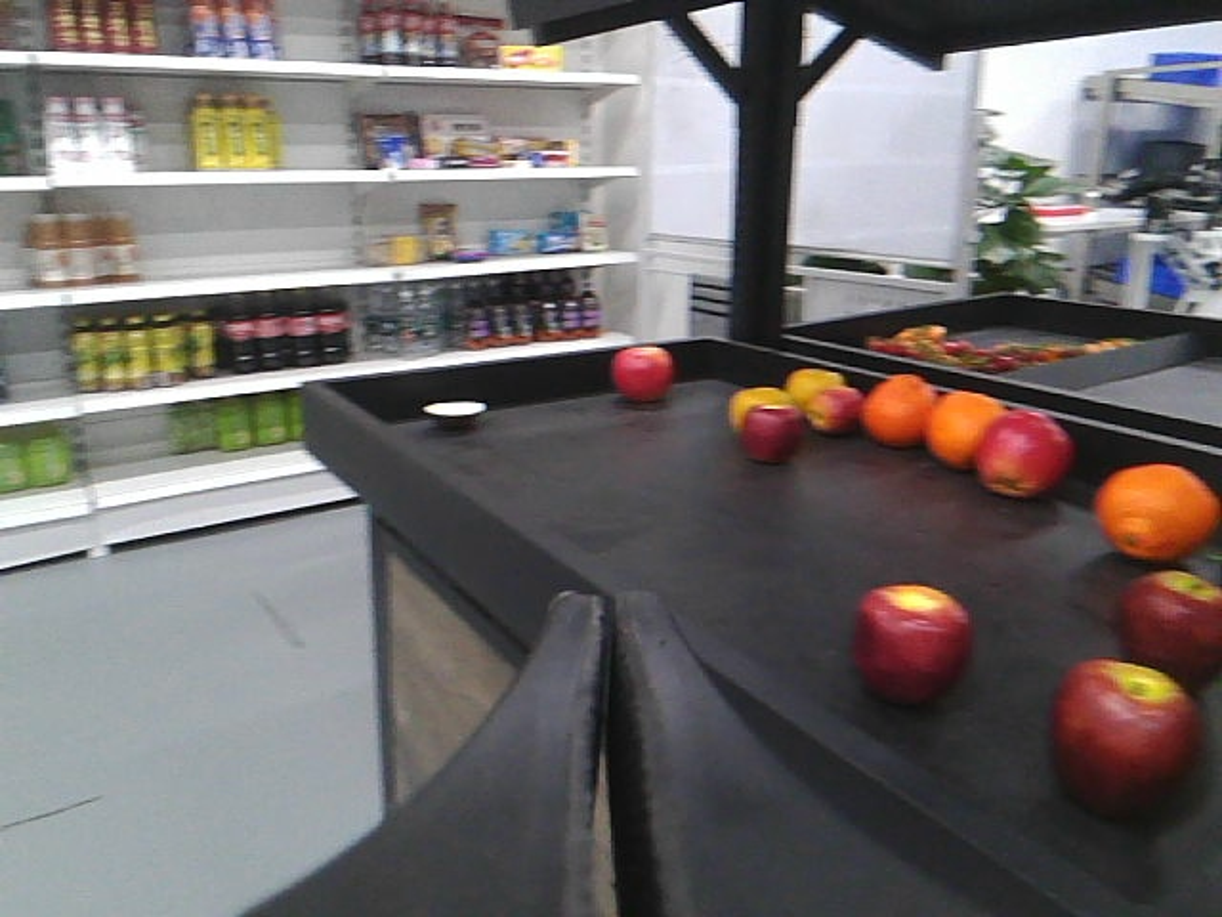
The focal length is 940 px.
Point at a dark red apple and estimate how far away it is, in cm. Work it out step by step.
Pixel: (1024, 457)
Opposite edges: (989, 489), (1055, 422)
Size in pixels = sqrt((1055 - 989)^2 + (489 - 422)^2) = 94 px
Physical size: about 9.8 cm
Depth = focal length * physical size / size in pixels = 940 * 9.8 / 94 = 98.0 cm
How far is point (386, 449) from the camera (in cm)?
101.9
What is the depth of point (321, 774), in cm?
169.4
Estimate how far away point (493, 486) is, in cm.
109.9
